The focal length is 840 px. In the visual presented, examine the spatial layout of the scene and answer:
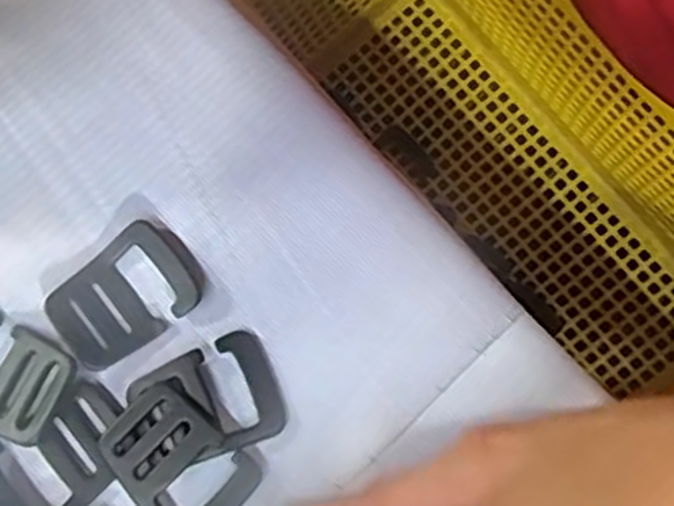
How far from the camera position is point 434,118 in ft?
1.488

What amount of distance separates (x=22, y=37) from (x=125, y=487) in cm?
15.2

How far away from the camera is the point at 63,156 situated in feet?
0.886

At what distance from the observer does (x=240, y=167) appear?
0.271 meters

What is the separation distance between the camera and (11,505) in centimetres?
23.9

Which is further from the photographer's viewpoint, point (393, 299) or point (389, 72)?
point (389, 72)

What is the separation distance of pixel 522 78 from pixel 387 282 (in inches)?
8.50

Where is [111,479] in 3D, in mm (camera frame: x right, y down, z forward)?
(-66, 66, 246)

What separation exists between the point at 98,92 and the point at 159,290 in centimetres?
7.1

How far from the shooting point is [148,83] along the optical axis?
0.277 meters

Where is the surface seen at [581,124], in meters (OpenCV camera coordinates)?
(0.119, -0.064, 0.418)

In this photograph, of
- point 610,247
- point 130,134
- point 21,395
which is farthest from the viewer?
point 610,247

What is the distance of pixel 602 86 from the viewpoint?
371 mm

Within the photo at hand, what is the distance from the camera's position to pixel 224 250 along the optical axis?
26.5 centimetres

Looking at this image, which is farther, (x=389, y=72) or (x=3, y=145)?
(x=389, y=72)

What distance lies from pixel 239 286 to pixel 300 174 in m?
0.041

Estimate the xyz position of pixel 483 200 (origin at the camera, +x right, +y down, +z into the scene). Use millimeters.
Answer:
(76, -28, 448)

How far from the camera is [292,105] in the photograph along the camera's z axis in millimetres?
276

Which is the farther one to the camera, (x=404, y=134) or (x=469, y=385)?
(x=404, y=134)

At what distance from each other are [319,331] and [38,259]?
9.1cm

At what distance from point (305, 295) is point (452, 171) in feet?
0.685

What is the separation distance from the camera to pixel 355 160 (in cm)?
27.2

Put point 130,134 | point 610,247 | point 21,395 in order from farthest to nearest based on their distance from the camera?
point 610,247
point 130,134
point 21,395
